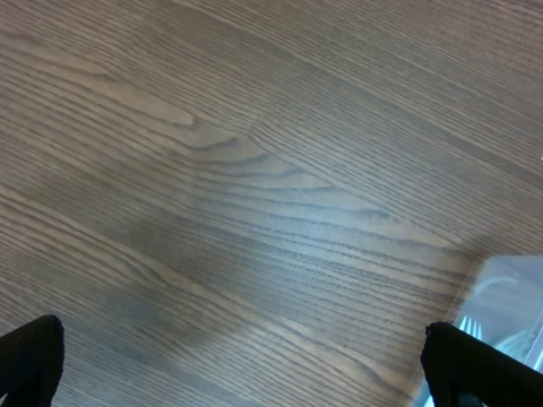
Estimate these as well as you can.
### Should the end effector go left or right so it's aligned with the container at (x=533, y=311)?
right

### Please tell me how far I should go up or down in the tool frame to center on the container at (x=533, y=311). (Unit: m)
down by 0.096 meters

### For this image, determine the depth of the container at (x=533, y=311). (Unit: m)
0.239 meters

